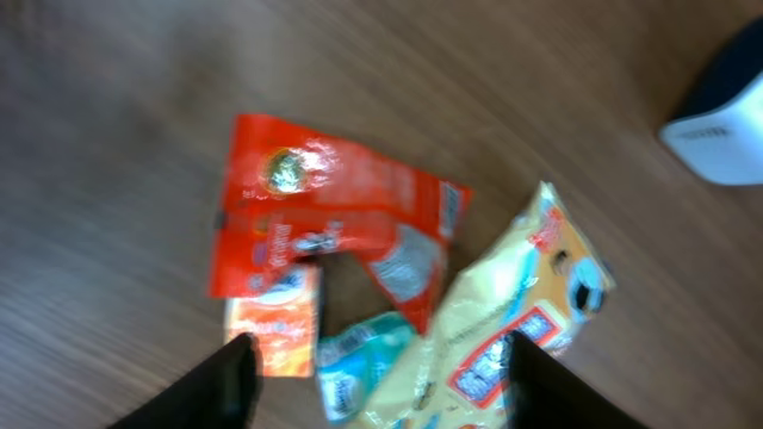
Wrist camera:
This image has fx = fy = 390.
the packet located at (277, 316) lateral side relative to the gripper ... Left.
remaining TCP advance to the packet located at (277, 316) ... 0.114 meters.
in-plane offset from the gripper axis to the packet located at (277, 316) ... 0.064 meters to the left; 0.088 meters down.
